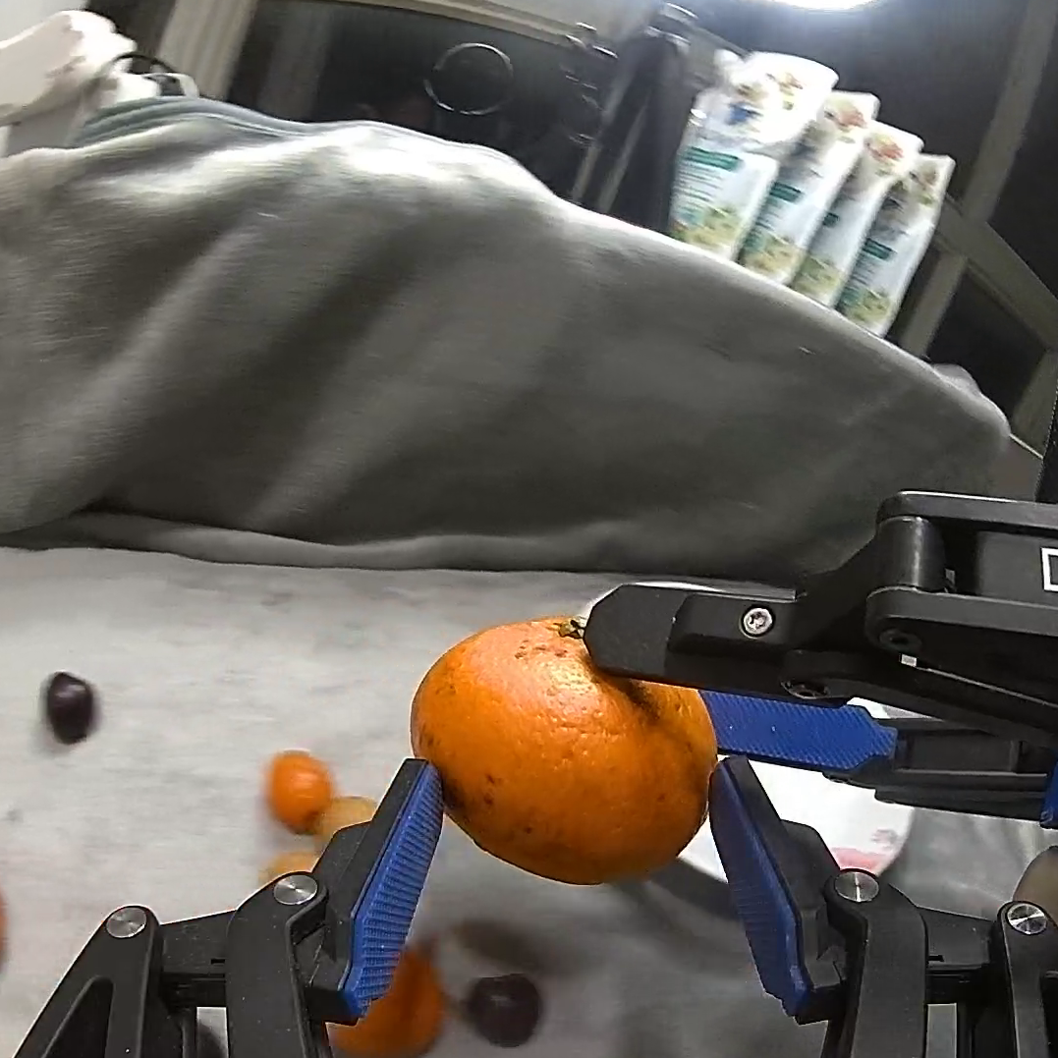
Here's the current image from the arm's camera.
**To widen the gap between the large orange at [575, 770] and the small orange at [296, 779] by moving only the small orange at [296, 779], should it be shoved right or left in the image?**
left

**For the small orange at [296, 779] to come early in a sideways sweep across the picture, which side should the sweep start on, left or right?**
left

